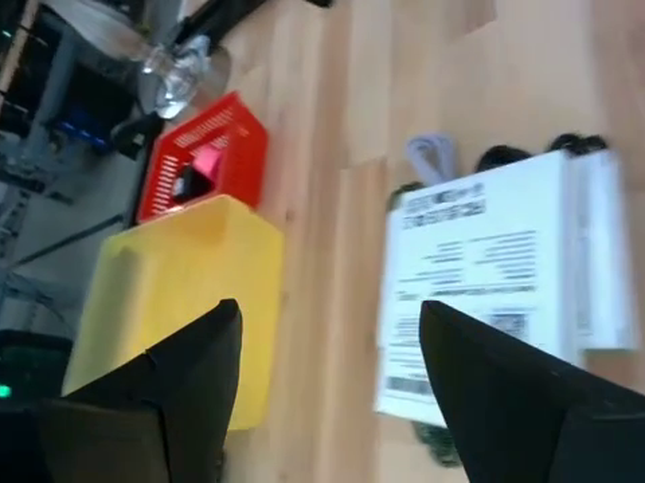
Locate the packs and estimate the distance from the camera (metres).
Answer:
(507, 274), 0.182 metres

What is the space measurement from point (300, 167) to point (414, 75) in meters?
0.126

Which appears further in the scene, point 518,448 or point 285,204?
point 285,204

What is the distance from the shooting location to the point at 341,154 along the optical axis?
0.374 meters

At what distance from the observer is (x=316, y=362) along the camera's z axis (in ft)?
1.056

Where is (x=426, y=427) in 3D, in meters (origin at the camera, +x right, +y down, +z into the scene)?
(0.057, 0.102, 0.242)

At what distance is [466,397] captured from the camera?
0.085m

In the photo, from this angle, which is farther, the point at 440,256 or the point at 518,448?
the point at 440,256

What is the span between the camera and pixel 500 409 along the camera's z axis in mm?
74

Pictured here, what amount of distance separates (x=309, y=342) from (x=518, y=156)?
0.192 meters

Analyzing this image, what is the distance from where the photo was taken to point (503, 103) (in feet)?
0.945

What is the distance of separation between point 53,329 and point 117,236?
2865mm

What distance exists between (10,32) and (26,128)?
0.728 m

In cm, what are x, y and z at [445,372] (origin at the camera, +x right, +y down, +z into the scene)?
(2.6, 2.8, 9.3)

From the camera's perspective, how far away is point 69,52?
3.082 metres

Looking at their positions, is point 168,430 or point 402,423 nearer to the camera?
point 168,430

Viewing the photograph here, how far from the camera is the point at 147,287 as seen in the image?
519mm

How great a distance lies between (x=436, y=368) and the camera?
0.319 ft
